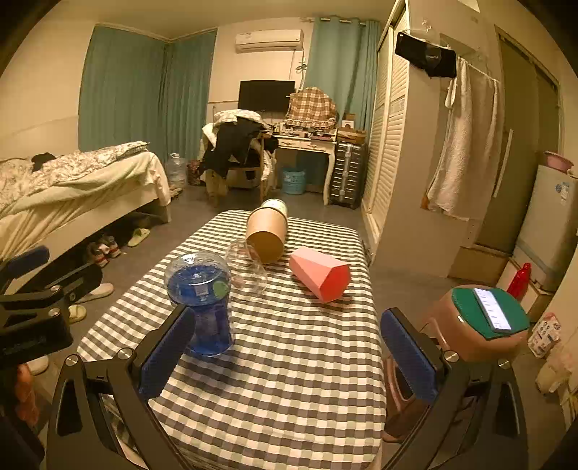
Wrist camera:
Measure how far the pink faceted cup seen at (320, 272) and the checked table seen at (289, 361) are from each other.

about 137 mm

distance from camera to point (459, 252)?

about 1244 mm

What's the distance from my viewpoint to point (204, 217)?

about 1895 mm

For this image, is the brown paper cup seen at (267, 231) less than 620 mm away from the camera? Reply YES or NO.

YES

